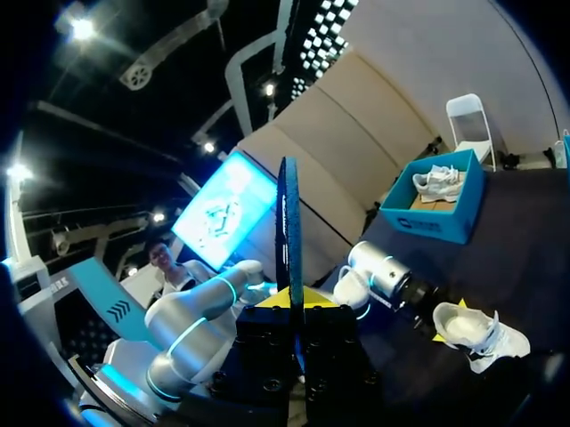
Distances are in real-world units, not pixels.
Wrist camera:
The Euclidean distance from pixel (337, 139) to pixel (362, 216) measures 108 cm.
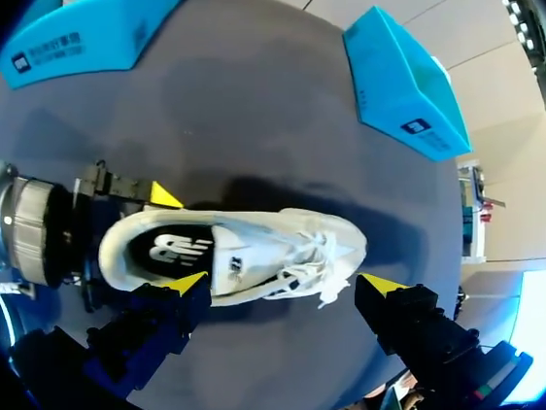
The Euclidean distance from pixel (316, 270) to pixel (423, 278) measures 43 cm.
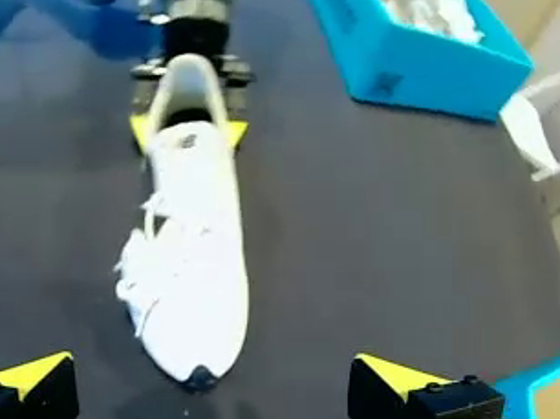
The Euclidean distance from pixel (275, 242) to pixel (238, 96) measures 17 cm.
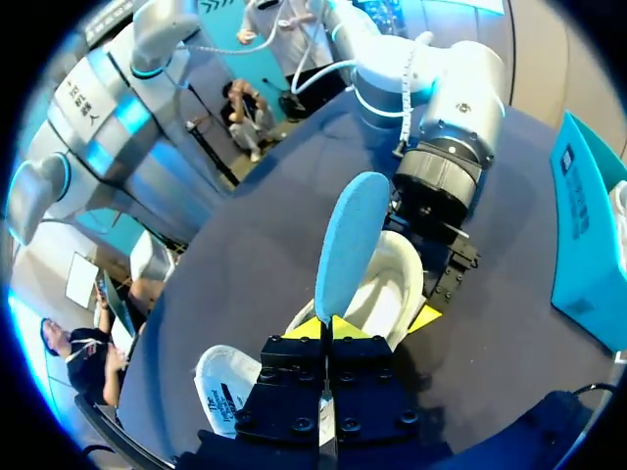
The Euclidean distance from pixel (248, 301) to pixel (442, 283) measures 27 cm.
